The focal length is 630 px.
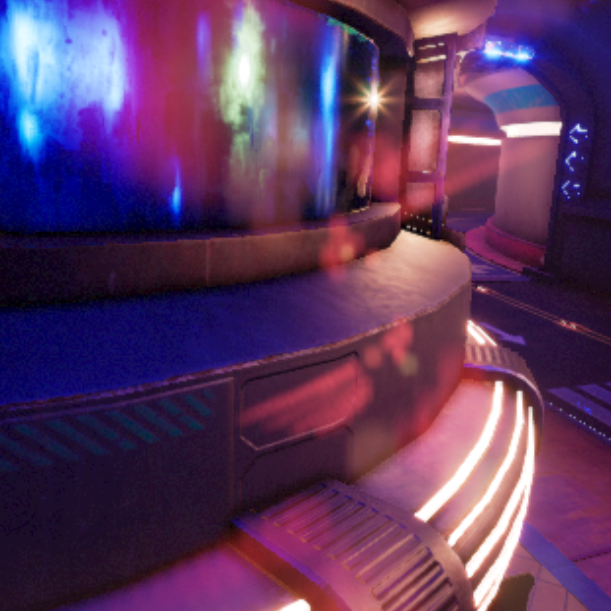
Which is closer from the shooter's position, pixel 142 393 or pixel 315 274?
pixel 142 393

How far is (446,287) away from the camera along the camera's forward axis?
11.2ft

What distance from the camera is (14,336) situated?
2091 millimetres

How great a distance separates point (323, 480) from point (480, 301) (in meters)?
26.2

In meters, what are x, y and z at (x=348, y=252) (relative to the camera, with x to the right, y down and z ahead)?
(0.24, -0.28, 3.31)

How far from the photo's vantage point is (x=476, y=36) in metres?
4.87

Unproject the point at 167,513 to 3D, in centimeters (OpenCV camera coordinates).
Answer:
(-43, 68, 212)

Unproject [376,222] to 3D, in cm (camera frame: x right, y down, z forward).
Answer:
(43, -48, 363)

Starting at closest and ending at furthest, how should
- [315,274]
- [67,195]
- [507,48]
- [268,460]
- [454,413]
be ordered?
[268,460]
[67,195]
[315,274]
[454,413]
[507,48]

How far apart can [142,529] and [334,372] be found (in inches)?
33.9

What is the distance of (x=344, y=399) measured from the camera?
8.31 ft

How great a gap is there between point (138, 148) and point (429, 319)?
1493mm

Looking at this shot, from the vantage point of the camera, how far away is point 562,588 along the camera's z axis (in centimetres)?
892

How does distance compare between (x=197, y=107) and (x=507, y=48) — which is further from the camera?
(x=507, y=48)

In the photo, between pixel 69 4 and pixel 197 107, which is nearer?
pixel 69 4

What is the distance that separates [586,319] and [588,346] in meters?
4.21

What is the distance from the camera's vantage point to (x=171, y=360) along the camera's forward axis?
2113mm

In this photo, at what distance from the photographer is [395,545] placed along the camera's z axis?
2.14 m

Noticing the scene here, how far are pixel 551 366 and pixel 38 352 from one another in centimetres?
1925

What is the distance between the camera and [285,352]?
229 cm

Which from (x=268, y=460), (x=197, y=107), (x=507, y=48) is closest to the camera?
(x=268, y=460)

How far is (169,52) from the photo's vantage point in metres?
2.55

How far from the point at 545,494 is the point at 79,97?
37.3 ft
